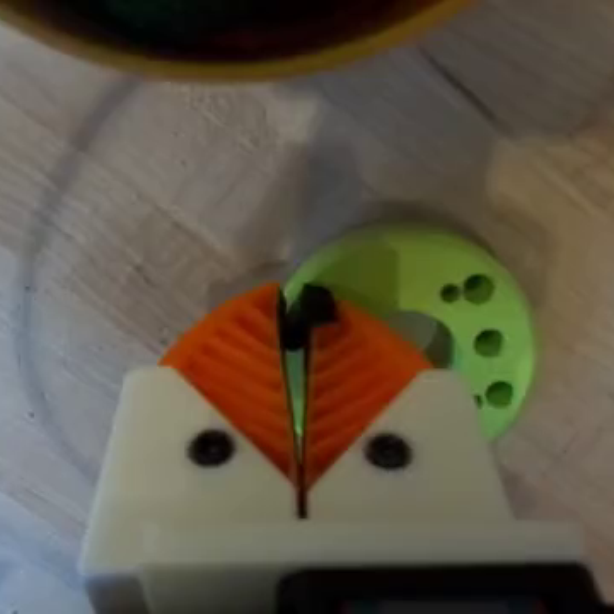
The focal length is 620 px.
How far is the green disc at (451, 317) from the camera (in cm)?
20.5
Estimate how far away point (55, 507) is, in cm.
24.6
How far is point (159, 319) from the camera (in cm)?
22.4
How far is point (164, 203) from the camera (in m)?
0.213
